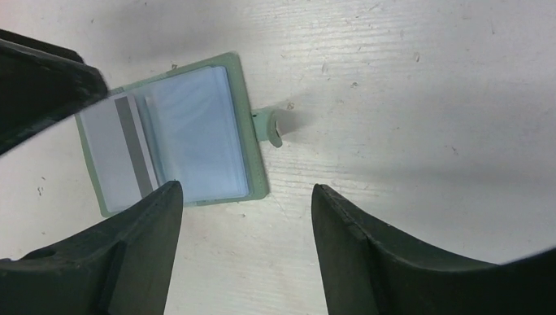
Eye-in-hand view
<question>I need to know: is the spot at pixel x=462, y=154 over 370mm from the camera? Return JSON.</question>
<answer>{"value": false}</answer>
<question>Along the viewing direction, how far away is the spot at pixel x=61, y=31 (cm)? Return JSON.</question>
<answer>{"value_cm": 28.3}</answer>
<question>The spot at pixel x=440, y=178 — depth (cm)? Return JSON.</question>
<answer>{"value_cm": 21.9}</answer>
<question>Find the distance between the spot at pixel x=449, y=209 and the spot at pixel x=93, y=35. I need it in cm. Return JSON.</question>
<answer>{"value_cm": 29.0}</answer>
